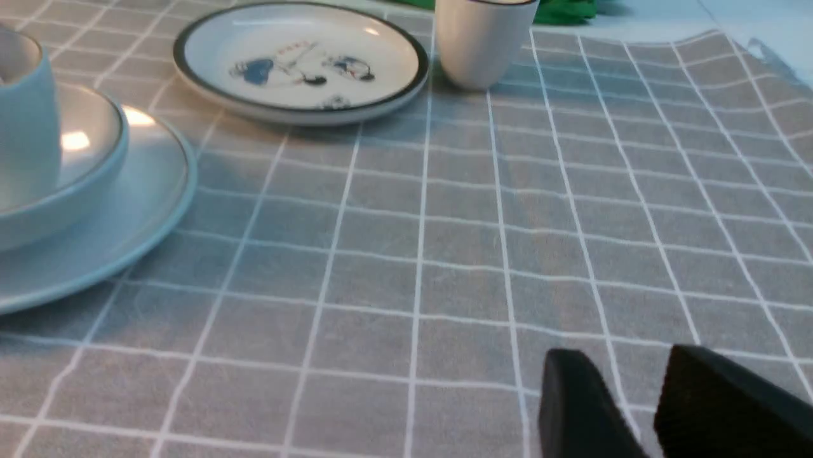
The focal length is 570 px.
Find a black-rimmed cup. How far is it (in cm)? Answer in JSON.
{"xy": [482, 44], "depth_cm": 43.3}
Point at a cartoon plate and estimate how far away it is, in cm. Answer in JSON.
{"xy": [299, 56], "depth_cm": 47.3}
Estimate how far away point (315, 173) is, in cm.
36.8
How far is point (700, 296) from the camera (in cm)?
32.6
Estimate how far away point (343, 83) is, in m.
0.449
